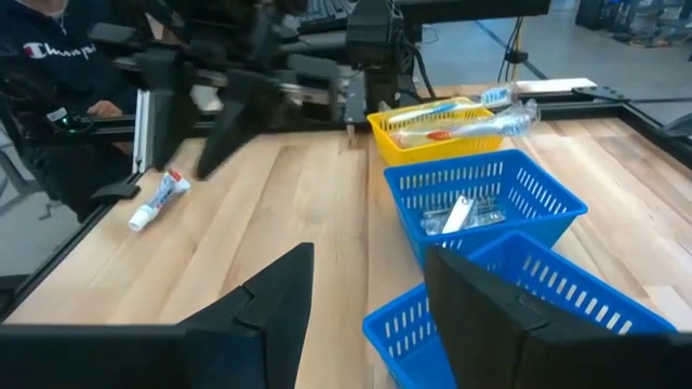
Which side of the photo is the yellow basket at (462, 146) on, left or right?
right
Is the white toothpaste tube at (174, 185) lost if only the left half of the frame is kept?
no
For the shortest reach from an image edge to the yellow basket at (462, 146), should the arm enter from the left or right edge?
right
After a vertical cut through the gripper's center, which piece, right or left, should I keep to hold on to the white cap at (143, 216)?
left
